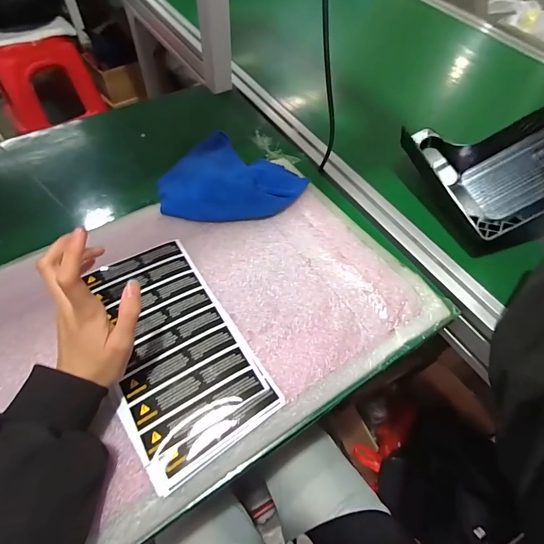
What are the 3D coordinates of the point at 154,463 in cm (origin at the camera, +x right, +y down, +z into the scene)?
(-10.5, 17.0, 31.4)

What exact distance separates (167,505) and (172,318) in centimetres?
17.1

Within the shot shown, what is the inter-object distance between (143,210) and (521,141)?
0.540 m

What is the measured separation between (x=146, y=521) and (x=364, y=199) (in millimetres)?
466

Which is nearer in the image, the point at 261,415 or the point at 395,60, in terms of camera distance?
the point at 261,415

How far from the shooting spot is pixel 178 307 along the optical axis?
39.6cm

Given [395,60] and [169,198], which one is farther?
[395,60]

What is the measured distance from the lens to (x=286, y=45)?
3.348ft

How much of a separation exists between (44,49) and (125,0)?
54.5cm

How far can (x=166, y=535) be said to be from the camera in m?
0.498

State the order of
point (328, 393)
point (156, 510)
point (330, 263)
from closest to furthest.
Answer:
point (156, 510)
point (328, 393)
point (330, 263)

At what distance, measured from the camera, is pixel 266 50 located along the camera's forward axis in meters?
1.004

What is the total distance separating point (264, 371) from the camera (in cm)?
36.6

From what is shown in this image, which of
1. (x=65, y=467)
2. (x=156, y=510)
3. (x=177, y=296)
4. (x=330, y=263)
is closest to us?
(x=65, y=467)

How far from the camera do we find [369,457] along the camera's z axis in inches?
30.29

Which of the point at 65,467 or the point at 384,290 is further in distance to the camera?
the point at 384,290

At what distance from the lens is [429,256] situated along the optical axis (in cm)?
48.5

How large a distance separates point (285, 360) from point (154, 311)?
0.154 meters

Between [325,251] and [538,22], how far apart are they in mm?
1709

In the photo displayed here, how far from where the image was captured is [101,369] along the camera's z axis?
29.2 cm

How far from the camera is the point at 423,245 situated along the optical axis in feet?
1.612

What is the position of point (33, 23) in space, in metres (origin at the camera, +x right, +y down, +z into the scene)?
(-0.884, -0.919, 1.272)

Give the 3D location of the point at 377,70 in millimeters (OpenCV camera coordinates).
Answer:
(492, -943, 1633)
